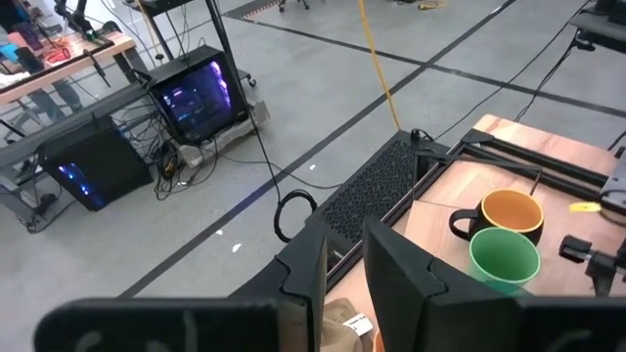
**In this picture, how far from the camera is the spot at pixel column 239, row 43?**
4.20 metres or so.

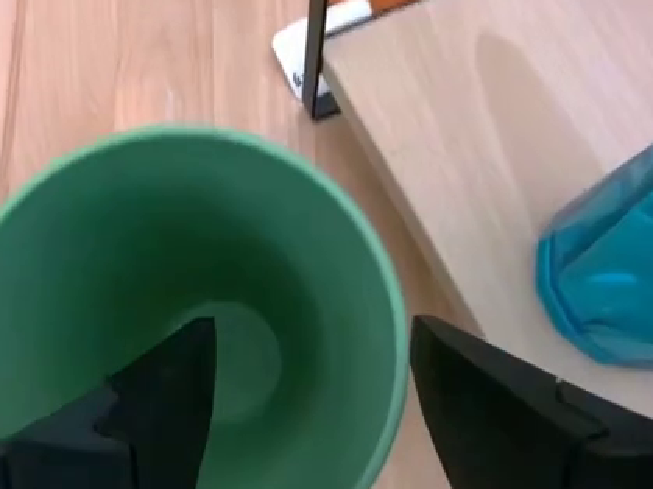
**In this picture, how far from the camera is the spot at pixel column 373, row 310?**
0.10 metres or so.

